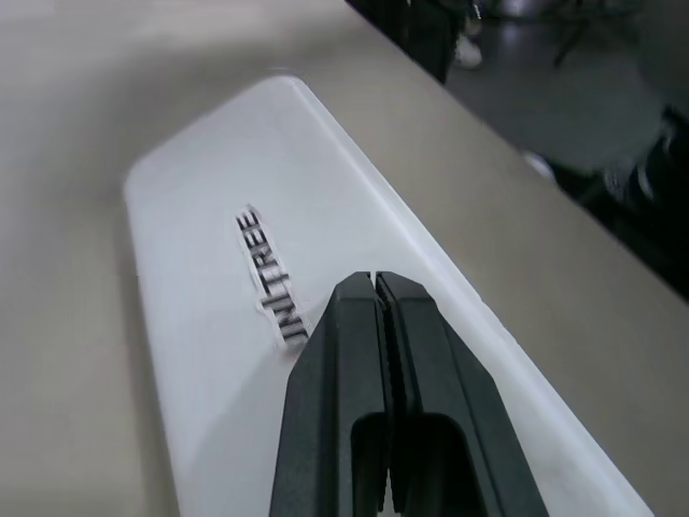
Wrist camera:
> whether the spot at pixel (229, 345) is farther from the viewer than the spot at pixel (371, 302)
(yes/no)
Yes.
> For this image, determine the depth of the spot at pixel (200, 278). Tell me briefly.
Around 4.8 inches.
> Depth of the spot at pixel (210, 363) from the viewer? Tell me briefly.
Depth: 4.2 inches.
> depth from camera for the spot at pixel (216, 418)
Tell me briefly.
It's about 3.9 inches away.
